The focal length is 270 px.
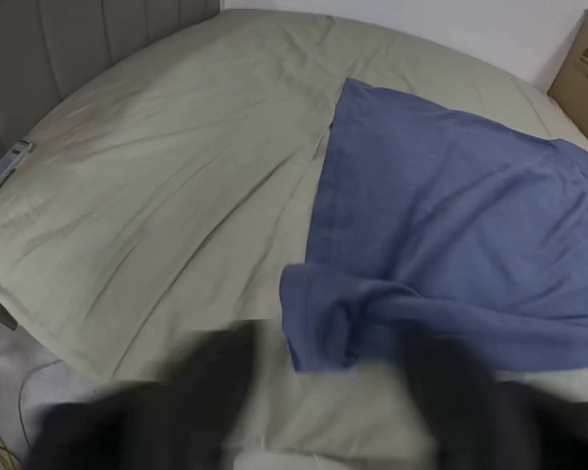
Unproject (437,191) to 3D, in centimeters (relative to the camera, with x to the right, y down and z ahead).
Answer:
(16.0, -4.8, 27.3)

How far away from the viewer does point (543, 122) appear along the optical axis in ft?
1.579

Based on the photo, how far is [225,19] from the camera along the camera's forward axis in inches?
27.55

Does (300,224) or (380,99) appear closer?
(300,224)

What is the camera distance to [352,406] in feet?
0.510

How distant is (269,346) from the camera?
0.176 meters

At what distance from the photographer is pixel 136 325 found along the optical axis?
17.4 centimetres

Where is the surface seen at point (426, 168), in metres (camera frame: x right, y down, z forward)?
(0.160, -0.080, 0.295)

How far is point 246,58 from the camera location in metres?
0.459

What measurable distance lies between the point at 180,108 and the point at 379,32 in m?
0.770

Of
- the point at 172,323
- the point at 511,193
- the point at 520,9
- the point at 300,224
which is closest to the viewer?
the point at 172,323

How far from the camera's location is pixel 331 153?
0.297 meters

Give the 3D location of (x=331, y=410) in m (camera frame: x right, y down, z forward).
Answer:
(0.021, 0.115, 0.153)

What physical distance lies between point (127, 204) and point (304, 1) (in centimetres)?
103.9

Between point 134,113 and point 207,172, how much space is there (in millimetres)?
199

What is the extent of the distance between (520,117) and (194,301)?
0.751 meters

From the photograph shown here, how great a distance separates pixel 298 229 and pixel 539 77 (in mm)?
1353

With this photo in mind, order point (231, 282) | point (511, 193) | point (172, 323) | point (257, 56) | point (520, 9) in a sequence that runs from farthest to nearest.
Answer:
point (520, 9)
point (257, 56)
point (511, 193)
point (231, 282)
point (172, 323)

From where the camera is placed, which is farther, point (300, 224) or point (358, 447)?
point (300, 224)

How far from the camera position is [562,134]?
1.519 ft

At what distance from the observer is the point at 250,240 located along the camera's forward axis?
22.5 cm

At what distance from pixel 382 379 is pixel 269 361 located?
7.9cm

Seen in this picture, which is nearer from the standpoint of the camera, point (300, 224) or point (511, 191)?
point (300, 224)
